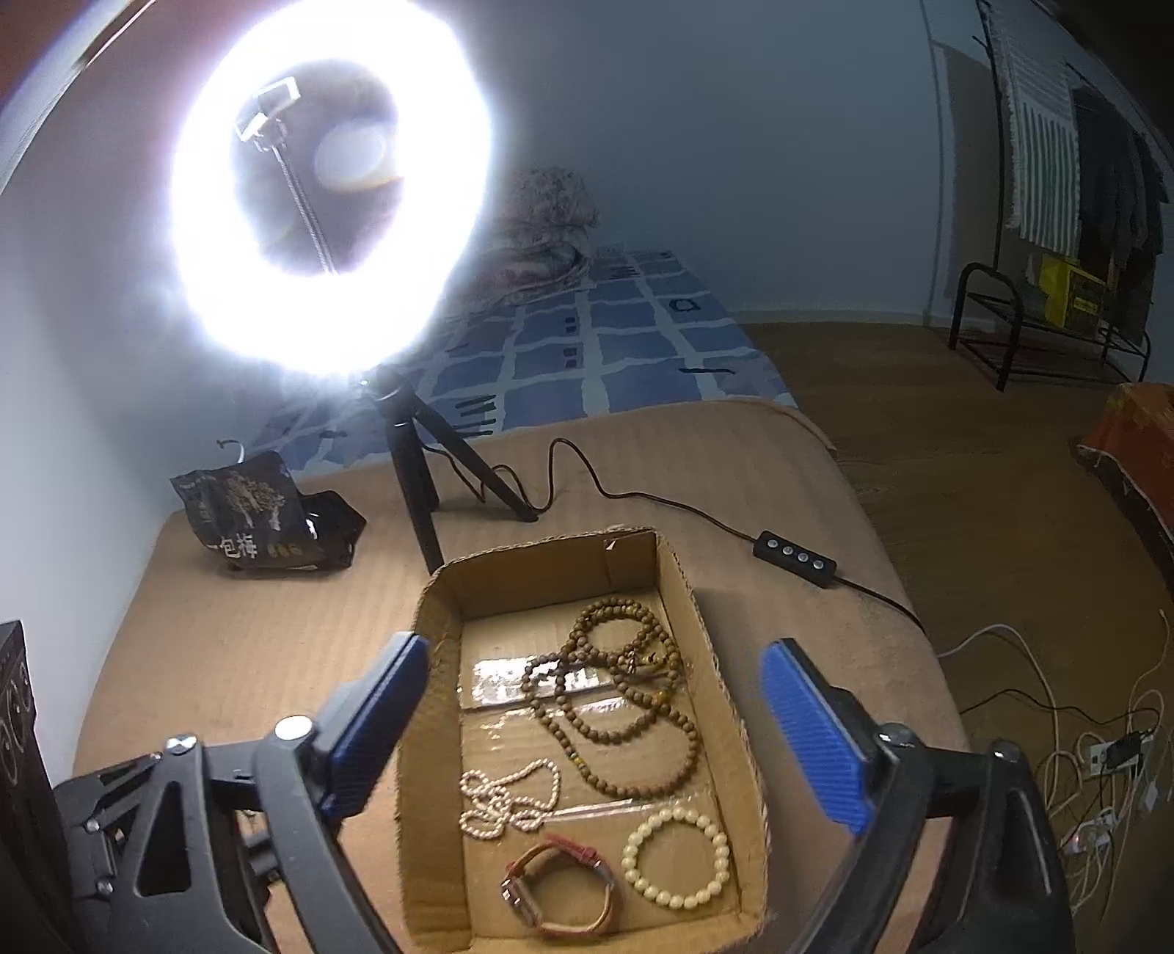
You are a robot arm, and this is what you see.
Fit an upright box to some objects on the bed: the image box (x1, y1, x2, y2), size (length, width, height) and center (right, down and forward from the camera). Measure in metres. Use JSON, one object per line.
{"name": "black inline remote control", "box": [753, 531, 836, 589], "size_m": [0.069, 0.022, 0.015], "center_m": [0.165, 0.066, 0.328]}

